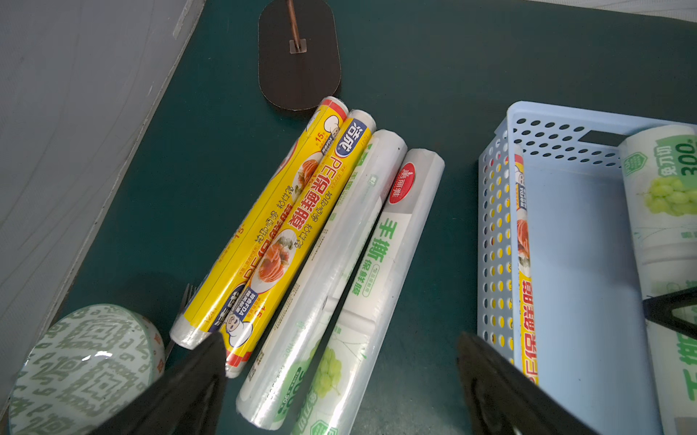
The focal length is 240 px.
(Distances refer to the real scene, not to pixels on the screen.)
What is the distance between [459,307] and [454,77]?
0.307 metres

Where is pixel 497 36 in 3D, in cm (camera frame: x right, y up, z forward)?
(24.7, 26.2, 39.3)

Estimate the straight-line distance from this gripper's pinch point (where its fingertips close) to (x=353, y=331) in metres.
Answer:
0.144

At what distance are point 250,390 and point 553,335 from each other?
310 millimetres

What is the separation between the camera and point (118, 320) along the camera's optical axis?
0.791 ft

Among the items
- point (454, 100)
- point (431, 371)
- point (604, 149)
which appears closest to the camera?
point (431, 371)

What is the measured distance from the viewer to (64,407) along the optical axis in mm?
211

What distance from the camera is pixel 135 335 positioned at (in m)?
0.253

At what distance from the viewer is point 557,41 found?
38.7 cm

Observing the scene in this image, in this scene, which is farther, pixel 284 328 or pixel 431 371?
pixel 431 371

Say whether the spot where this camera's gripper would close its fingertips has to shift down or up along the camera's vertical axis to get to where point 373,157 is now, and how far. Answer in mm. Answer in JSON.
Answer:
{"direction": "up", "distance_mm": 106}

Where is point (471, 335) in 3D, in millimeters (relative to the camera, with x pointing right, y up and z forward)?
(49, -45, 94)

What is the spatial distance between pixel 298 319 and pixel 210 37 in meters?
0.440

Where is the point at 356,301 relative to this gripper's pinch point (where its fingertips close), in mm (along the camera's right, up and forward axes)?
(11, -33, 143)

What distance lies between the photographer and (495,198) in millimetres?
259

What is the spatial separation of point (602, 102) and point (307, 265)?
467 millimetres

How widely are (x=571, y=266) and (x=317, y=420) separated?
312 millimetres

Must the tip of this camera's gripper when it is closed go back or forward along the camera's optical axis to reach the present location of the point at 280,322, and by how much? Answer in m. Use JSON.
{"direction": "forward", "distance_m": 0.139}

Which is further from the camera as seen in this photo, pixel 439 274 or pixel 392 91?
pixel 392 91

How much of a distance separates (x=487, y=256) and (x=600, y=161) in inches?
7.54

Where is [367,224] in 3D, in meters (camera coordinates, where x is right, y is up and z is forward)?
(0.025, -0.015, 0.264)

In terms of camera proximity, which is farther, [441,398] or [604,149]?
[604,149]

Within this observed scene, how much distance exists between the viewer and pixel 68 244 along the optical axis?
0.296 m

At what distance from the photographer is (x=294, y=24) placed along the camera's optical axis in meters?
0.335

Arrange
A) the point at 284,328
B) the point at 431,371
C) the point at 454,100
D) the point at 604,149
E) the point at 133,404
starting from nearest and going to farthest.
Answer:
the point at 133,404 < the point at 284,328 < the point at 431,371 < the point at 604,149 < the point at 454,100

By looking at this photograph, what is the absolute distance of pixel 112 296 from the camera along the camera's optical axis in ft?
0.927

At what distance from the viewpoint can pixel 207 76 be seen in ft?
1.243
